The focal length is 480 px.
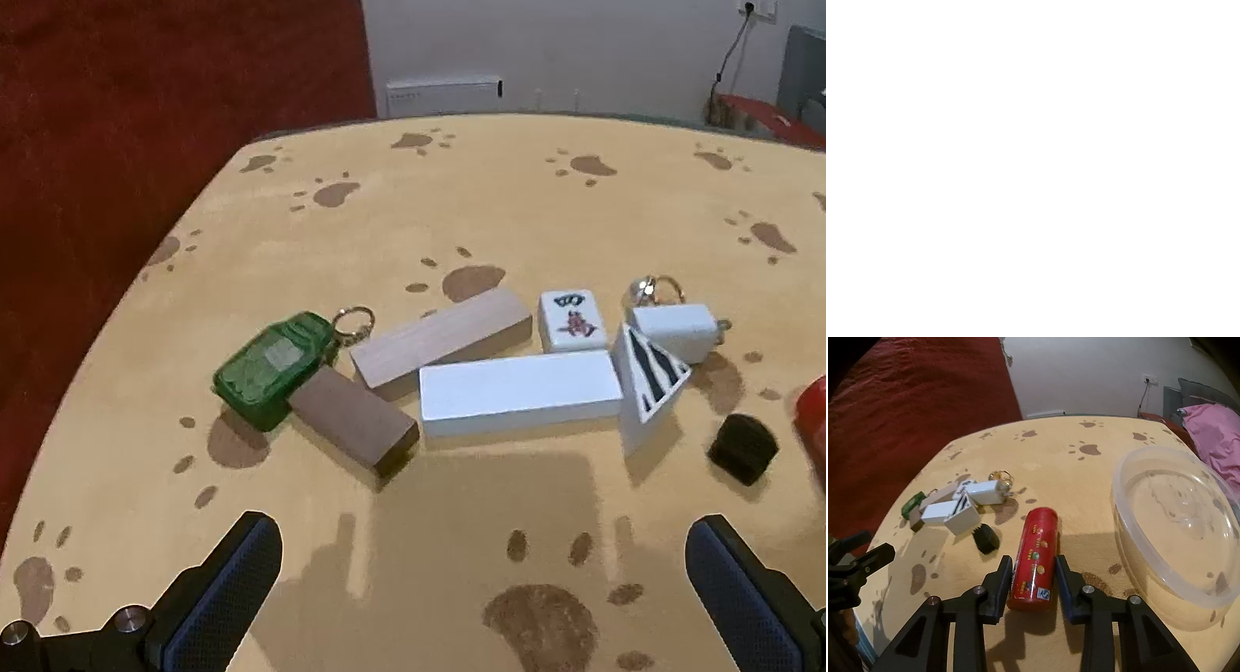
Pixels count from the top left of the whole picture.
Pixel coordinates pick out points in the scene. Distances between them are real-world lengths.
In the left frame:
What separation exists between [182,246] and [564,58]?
152.6 cm

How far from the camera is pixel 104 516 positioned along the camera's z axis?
20.1 centimetres

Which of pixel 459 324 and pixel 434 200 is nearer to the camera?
pixel 459 324

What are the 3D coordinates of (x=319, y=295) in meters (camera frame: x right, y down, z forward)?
(-0.058, -0.025, 0.296)

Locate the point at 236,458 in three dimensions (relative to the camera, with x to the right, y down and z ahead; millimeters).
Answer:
(-87, 57, 218)

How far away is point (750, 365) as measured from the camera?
215 millimetres

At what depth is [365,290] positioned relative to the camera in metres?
0.292

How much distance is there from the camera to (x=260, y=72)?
2.032ft

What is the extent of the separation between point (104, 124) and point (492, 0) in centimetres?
144.6

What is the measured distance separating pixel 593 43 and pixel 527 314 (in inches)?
62.39

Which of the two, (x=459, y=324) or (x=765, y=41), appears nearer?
(x=459, y=324)

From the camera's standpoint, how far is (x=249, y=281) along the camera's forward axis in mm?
319

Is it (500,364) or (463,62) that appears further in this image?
(463,62)

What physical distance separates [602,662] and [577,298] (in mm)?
173

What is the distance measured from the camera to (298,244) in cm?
34.2

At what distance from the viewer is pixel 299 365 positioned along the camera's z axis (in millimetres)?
230

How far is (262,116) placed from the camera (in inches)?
25.24
